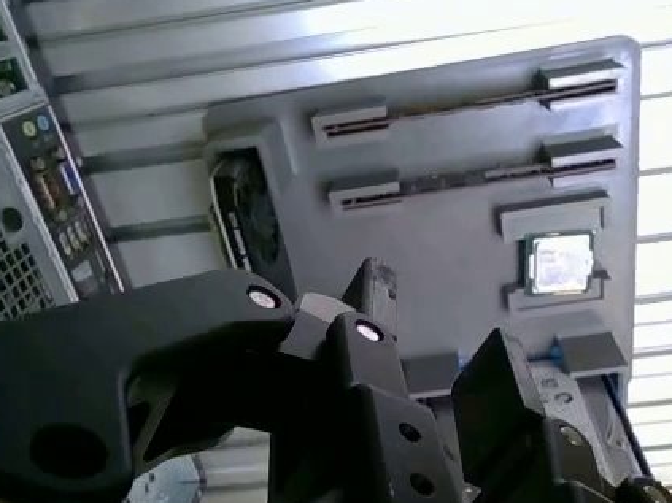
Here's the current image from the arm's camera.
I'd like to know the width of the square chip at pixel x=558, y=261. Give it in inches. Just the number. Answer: 1.4
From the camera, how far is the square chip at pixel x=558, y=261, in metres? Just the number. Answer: 0.340
